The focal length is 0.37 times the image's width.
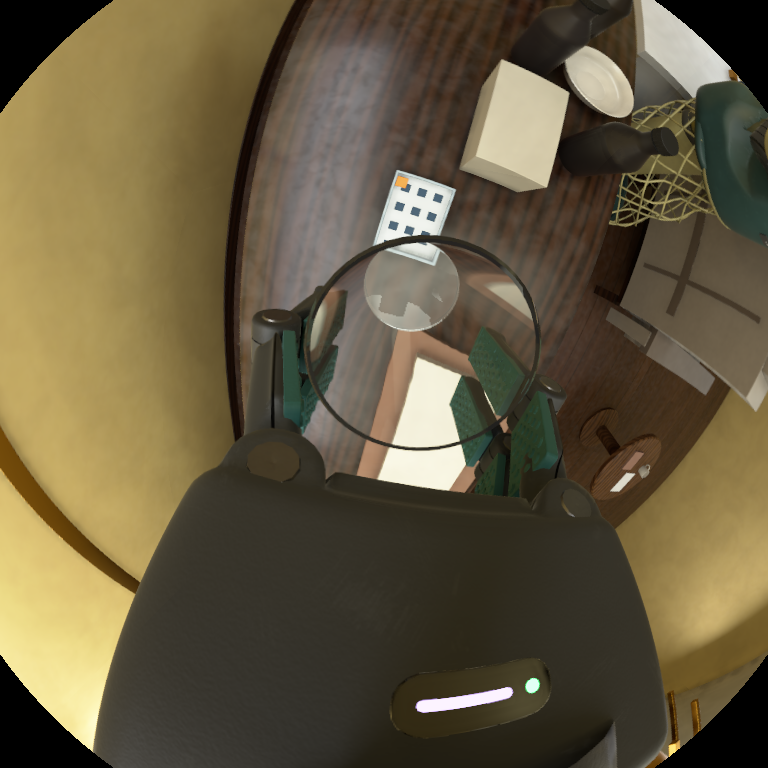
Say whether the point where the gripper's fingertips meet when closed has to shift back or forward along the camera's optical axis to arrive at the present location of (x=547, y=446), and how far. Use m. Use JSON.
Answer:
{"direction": "back", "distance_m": 0.069}

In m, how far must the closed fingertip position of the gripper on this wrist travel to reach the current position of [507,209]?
0.491

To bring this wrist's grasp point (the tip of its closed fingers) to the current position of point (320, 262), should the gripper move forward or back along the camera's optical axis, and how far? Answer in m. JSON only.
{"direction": "forward", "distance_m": 0.375}

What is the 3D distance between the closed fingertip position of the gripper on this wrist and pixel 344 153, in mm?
489

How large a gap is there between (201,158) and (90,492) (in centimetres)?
144.2

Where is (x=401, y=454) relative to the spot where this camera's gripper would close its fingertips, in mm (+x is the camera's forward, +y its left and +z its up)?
(590, -37, -191)

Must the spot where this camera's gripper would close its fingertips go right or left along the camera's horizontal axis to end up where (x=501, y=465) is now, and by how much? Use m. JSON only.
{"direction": "right", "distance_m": 0.034}

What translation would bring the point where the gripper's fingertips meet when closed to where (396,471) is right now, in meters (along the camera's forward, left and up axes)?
(0.628, -0.026, -0.250)

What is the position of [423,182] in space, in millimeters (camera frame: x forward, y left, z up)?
(408, -70, 355)

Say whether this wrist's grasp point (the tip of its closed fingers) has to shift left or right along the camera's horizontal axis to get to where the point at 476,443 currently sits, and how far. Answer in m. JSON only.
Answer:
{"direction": "right", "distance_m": 0.030}

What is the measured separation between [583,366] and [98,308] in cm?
269.1

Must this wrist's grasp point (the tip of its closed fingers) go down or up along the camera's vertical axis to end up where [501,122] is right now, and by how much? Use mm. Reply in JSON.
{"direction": "up", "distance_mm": 368}

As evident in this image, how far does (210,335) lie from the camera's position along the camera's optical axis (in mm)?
1434

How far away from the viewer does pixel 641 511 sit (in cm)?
285.5

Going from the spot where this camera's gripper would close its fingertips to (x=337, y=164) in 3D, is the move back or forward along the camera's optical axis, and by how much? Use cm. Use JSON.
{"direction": "forward", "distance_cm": 27.1}

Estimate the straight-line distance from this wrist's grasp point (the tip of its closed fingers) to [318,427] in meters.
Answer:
0.639

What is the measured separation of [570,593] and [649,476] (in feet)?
14.876

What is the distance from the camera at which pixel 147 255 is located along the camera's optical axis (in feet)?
2.428

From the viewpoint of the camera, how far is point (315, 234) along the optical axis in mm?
474

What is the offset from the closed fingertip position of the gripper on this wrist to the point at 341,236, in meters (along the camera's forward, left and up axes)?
(0.347, 0.088, 0.268)
